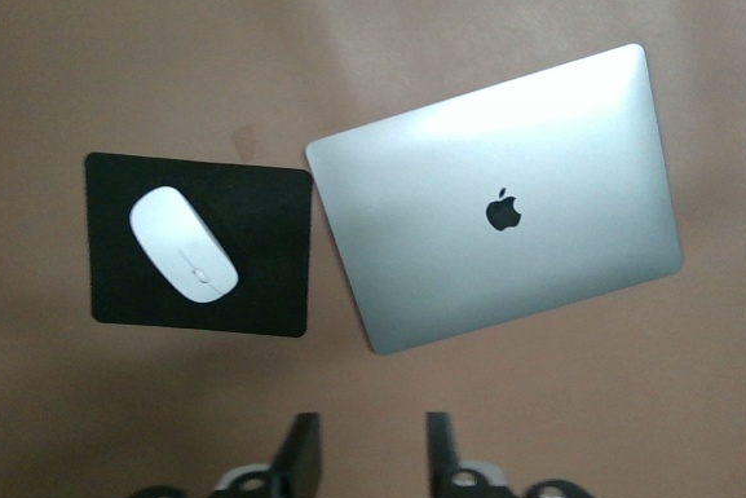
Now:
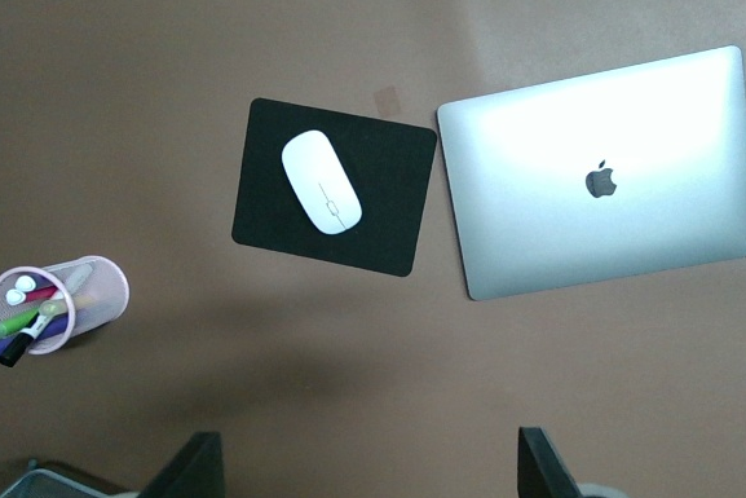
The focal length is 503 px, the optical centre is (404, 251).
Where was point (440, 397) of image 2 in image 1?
[357, 459]
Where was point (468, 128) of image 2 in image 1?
[346, 167]
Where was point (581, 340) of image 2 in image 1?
[501, 382]
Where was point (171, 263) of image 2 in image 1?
[25, 353]
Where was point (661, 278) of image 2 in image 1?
[580, 308]
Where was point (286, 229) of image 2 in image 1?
[153, 302]
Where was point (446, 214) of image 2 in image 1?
[335, 264]
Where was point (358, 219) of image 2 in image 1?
[235, 282]
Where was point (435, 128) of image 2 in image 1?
[307, 169]
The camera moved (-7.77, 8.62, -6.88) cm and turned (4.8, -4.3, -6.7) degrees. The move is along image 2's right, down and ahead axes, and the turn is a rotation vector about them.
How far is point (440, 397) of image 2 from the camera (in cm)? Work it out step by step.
Match in image 1: (357, 459)
Lens distortion: small
Corrected for the turn = (357, 459) rotated by (-4.8, 4.3, 6.7) degrees = (367, 504)
Shift in y = 504 − 397 = 107 px
Pixels from centre = 504 − 251 = 253 px
Depth = (focal length × move down − pixels from centre × move ahead) ÷ shift = (503 × 8.62 − 253 × (-6.88)) ÷ 107 = (4335.86 − (-1740.64)) ÷ 107 = 6076.5 ÷ 107 = 56.8 cm
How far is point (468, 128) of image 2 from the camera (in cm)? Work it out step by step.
Match in image 1: (346, 167)
Lens distortion: small
Corrected for the turn = (346, 167) rotated by (-4.8, 4.3, 6.7) degrees = (392, 206)
Shift in y = 206 − 128 = 78 px
Pixels from centre = 206 − 251 = -45 px
Depth = (focal length × move down − pixels from centre × move ahead) ÷ shift = (503 × 8.62 − (-45) × (-6.88)) ÷ 78 = (4335.86 − 309.6) ÷ 78 = 4026.26 ÷ 78 = 51.6 cm
